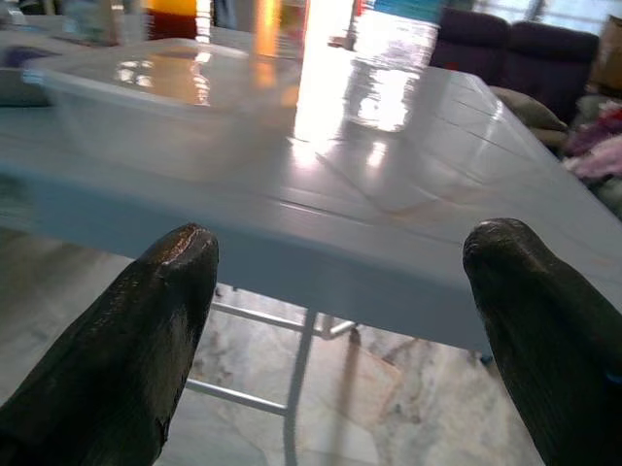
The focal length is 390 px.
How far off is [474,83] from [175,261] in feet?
2.625

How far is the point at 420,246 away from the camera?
0.668ft

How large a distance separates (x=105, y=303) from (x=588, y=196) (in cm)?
35.7

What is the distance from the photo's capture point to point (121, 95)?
0.202 m

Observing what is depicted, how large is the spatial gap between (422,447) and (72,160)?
3.045 ft

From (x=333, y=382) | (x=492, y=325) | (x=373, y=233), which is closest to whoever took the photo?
(x=492, y=325)

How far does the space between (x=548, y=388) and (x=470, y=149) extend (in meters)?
0.333

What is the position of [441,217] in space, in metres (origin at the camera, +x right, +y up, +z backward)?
(0.078, 0.006, -0.236)

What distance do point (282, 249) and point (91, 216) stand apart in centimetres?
10.5

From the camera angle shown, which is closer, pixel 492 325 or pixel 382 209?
pixel 492 325

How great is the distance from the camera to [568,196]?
305 mm

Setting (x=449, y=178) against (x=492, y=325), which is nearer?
(x=492, y=325)

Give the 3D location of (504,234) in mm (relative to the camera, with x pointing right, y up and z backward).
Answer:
(43, -1, -88)

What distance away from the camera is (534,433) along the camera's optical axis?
0.251 ft

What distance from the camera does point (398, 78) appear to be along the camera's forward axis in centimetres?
35.0

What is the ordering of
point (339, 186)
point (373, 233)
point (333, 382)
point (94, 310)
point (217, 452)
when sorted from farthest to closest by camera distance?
1. point (333, 382)
2. point (217, 452)
3. point (339, 186)
4. point (373, 233)
5. point (94, 310)

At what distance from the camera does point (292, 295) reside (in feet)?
0.682

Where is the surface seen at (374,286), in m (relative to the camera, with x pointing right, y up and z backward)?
(0.031, -0.029, -0.196)

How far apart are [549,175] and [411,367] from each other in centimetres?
83.2

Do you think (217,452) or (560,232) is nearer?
(560,232)

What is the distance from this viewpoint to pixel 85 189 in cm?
20.5

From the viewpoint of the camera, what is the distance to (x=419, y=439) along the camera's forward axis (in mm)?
894

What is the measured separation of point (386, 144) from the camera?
1.103 ft
